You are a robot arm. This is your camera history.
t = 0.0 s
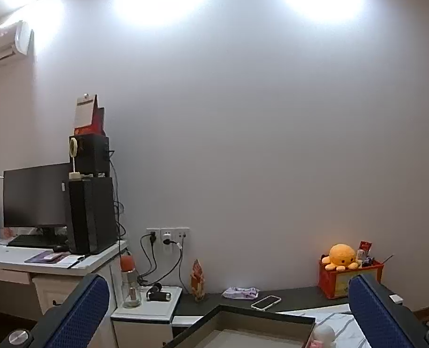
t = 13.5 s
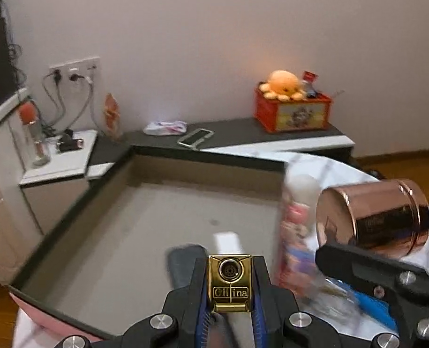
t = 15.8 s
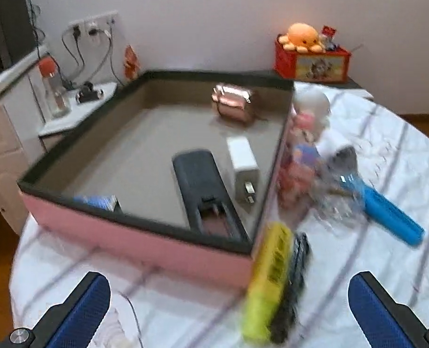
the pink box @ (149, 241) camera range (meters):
0.2
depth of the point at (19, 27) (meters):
0.9
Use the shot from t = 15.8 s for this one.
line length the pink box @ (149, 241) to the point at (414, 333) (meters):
0.2
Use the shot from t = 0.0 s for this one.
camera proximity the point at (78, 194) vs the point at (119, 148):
point at (78, 194)
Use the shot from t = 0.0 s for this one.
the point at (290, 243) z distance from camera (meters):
1.5
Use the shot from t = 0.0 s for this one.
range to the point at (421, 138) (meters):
1.5
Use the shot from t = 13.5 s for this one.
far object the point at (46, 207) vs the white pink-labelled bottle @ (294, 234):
point at (46, 207)
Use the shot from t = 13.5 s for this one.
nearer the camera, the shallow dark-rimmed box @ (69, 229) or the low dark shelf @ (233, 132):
shallow dark-rimmed box
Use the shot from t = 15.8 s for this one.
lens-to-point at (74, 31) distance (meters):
1.1
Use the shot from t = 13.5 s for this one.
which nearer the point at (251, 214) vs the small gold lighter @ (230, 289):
small gold lighter @ (230, 289)
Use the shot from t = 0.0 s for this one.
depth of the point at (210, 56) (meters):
1.6
